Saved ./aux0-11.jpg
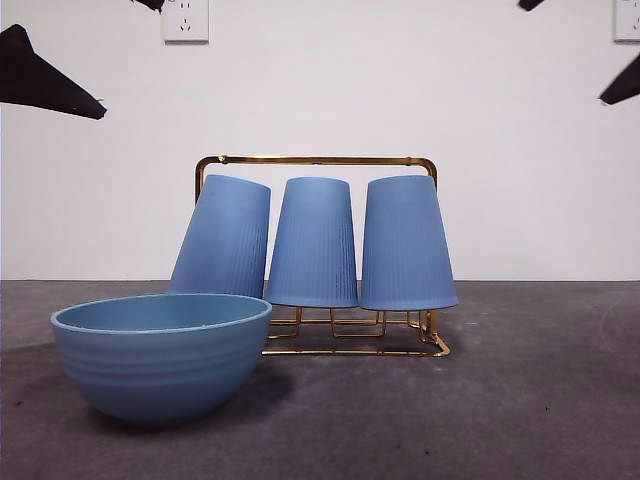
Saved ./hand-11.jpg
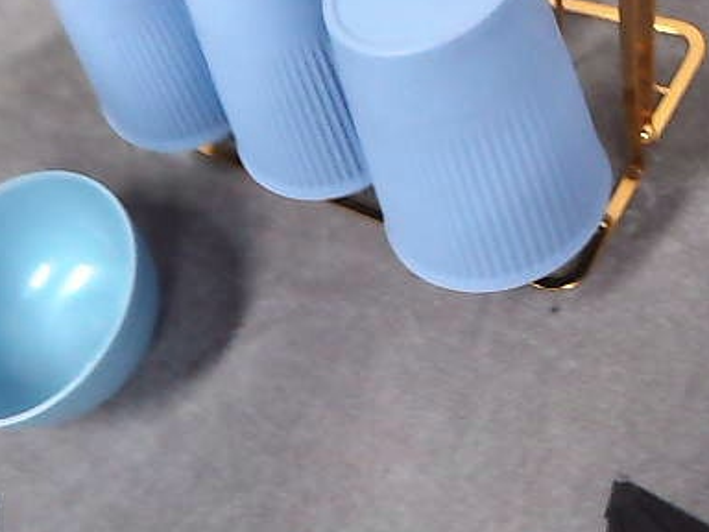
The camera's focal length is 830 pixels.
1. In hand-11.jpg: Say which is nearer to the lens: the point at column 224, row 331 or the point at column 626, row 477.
The point at column 626, row 477.
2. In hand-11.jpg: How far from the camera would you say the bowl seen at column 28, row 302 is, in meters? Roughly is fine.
0.40m.
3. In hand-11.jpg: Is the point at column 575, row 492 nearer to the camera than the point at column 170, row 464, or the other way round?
The point at column 575, row 492.
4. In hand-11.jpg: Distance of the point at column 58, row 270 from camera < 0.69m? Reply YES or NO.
YES.
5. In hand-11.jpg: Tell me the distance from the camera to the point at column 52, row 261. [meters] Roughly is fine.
0.40m.
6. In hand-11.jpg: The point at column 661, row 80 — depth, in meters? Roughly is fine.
0.36m.
